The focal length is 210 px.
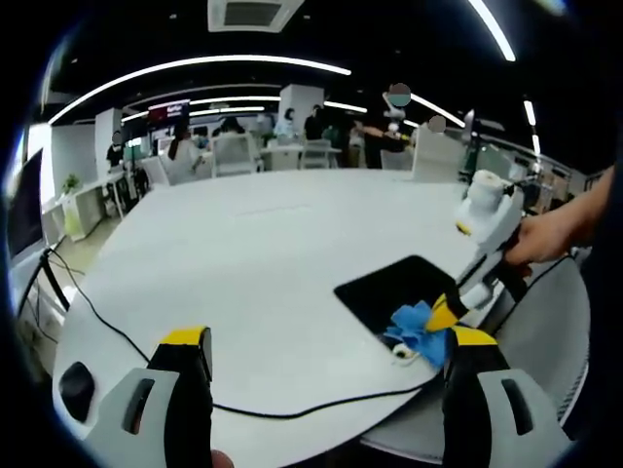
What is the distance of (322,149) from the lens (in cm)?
291.2

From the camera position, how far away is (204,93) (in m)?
2.647

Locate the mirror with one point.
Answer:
(394, 288)

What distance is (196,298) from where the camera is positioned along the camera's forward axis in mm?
272

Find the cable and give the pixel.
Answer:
(283, 416)

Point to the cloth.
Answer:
[414,327]

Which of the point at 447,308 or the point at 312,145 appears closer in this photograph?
the point at 447,308

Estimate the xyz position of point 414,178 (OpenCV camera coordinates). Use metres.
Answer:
(0.591, -0.378, 1.194)

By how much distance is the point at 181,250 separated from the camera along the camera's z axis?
38.7cm

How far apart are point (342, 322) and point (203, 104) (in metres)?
4.166

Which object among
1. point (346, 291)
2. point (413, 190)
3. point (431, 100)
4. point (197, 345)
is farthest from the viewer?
point (431, 100)

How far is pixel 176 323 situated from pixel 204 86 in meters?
4.228

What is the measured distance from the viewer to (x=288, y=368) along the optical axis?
0.648 ft

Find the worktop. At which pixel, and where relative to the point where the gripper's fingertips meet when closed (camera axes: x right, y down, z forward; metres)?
(253,253), offset (-0.134, -0.019, 0.275)

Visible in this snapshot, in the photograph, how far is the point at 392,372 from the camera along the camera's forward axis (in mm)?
193

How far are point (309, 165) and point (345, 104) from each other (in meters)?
1.646

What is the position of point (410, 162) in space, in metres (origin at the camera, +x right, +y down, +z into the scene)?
(0.808, -0.692, 1.681)

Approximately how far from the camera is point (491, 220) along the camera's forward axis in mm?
162

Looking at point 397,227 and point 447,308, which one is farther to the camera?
point 397,227

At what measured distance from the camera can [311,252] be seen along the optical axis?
1.377 ft

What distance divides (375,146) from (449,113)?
10.649ft
